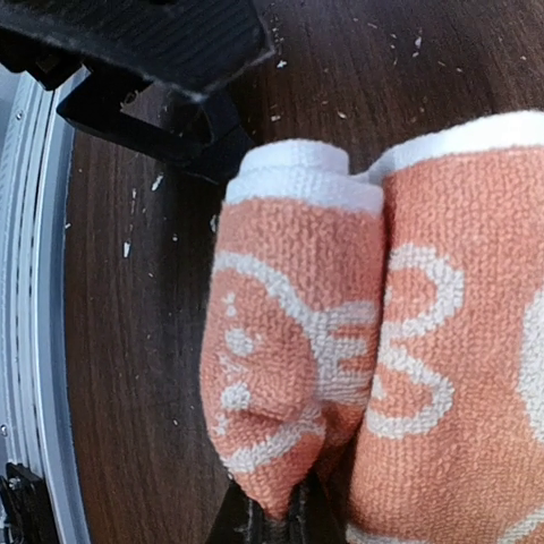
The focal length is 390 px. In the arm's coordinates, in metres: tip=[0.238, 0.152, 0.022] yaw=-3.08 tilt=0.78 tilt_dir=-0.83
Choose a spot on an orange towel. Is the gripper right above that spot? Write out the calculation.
Orange towel: at (493, 435)
Going straight down, the gripper lands at: (304, 459)
Offset right in the picture ≈ 0.054 m
Offset up in the picture ≈ 0.017 m
Picture right, in the arm's axes = (cos(yaw), sin(yaw)) = (cos(-3.08), sin(-3.08)) = (-0.998, -0.062)
Picture up, in the arm's axes = (-sin(yaw), cos(yaw)) = (0.062, -0.998)
Move = offset right × picture right + offset up × picture up = 0.054 × (-0.998, -0.062) + 0.017 × (0.062, -0.998) = (-0.053, -0.020) m
Goal = tip + move = (0.238, 0.152) + (-0.053, -0.020) = (0.185, 0.132) m
Length of the move = √((-0.053)² + (-0.020)²) = 0.057 m
Lined up (within 0.02 m)? 0.057 ≥ 0.02, so no
